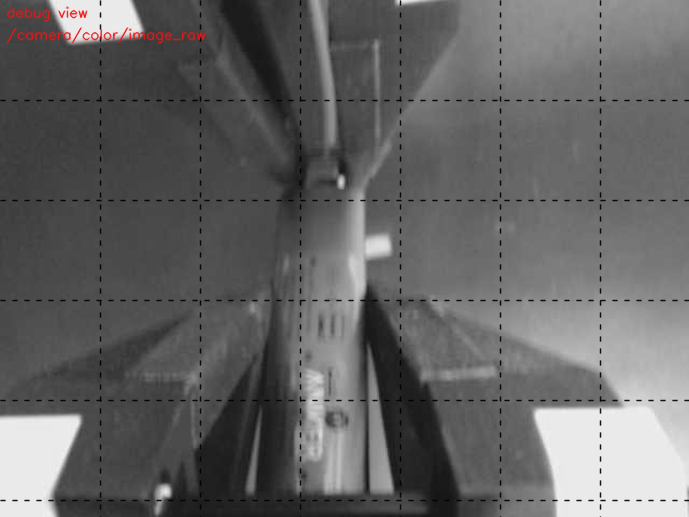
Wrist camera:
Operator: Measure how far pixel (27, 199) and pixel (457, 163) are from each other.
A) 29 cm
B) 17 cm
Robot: B
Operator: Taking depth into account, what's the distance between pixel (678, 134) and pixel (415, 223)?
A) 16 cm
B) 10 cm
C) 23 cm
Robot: B
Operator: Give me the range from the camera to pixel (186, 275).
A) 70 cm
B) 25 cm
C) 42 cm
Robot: B
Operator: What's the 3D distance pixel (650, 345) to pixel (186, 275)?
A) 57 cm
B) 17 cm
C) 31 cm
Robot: B
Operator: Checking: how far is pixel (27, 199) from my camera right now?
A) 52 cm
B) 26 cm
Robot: B
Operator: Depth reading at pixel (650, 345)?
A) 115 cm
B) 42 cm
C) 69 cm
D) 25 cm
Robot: D
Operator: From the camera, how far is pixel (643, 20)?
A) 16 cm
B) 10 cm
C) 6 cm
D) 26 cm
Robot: D
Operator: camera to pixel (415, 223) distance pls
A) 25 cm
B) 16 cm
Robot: A
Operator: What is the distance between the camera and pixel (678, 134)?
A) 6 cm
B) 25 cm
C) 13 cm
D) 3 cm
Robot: B
